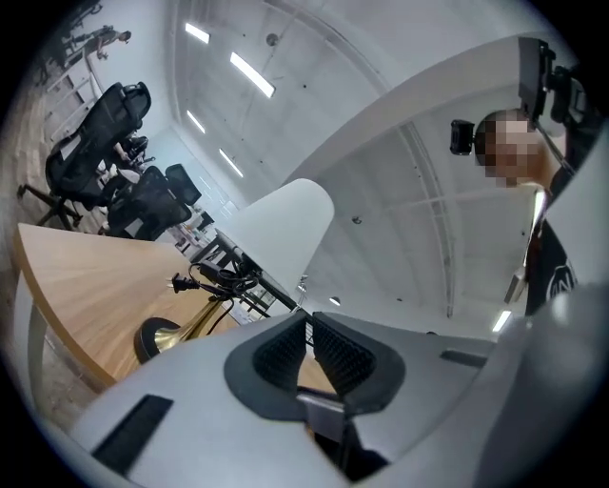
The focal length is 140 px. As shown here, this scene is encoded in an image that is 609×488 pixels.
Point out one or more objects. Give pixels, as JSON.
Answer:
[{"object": "lamp", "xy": [277, 229]}]

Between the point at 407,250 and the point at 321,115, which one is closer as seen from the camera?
the point at 321,115

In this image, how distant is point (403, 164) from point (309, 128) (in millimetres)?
1972

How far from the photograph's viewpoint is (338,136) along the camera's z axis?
105.1 cm

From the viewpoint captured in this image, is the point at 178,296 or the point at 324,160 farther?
the point at 324,160

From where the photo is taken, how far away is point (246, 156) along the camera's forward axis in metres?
4.401

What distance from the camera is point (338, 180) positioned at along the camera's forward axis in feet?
9.923

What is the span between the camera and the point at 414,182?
1932 mm

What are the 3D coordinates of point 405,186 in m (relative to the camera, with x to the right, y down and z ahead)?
(1.697, -0.992, 2.091)

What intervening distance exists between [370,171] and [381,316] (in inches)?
204.50

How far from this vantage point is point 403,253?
310.0 cm

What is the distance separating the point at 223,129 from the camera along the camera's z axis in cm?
378.2

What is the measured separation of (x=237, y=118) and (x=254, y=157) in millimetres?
1354

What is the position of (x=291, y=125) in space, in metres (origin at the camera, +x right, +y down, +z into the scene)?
(-0.340, -2.645, 2.662)

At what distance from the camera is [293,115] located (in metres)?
2.446

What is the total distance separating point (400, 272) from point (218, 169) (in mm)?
7090

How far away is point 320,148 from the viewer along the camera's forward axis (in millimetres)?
1247

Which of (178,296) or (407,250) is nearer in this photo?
(178,296)
